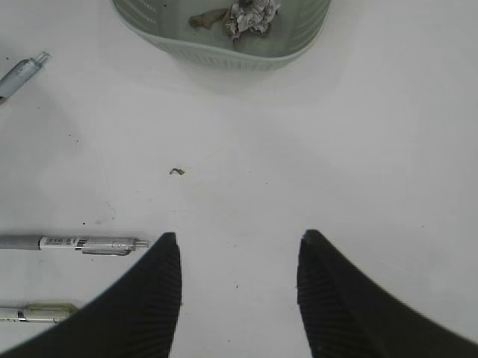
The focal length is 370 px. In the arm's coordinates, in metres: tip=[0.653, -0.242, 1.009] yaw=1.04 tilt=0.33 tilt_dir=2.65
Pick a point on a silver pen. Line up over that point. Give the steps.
Silver pen: at (120, 246)
Spot straight below the gripper: (235, 169)
Offset right in the picture ≈ -0.104 m
Offset up in the picture ≈ -0.068 m
Picture right, in the arm's axes = (cos(yaw), sin(yaw)) = (cos(1.04), sin(1.04)) = (0.506, 0.862)
Picture up, in the arm's axes = (-sin(yaw), cos(yaw)) = (-0.862, 0.506)
Move = offset right × picture right + offset up × picture up = -0.104 × (0.506, 0.862) + (-0.068) × (-0.862, 0.506) = (0.006, -0.124) m
New position = tip + move = (0.653, -0.242) + (0.006, -0.124) = (0.659, -0.366) m
Distance to move = √(0.006² + (-0.124)²) = 0.124 m
Lined up to begin with (within 0.02 m)? 0.124 ≥ 0.02, so no
